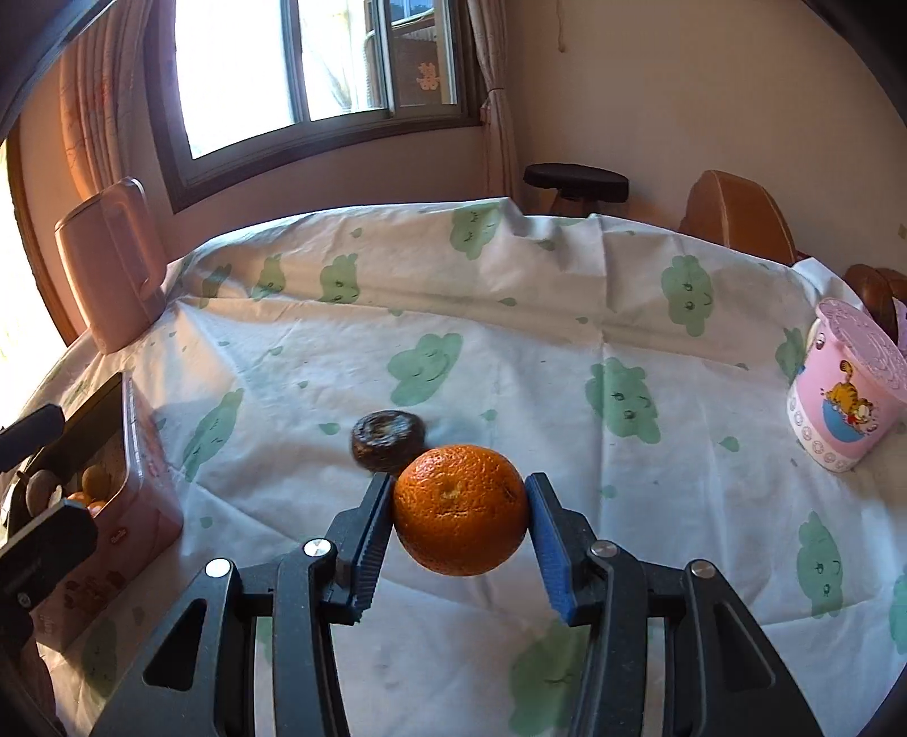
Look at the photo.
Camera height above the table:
14.3 centimetres.
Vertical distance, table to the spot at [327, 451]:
0.0 centimetres.
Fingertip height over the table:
2.5 centimetres.
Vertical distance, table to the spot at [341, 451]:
0.0 centimetres.
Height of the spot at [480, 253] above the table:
3.5 centimetres.
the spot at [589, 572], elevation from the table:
6.0 centimetres.
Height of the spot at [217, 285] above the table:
1.9 centimetres.
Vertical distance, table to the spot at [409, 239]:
4.1 centimetres.
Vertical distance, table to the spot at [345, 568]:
6.4 centimetres.
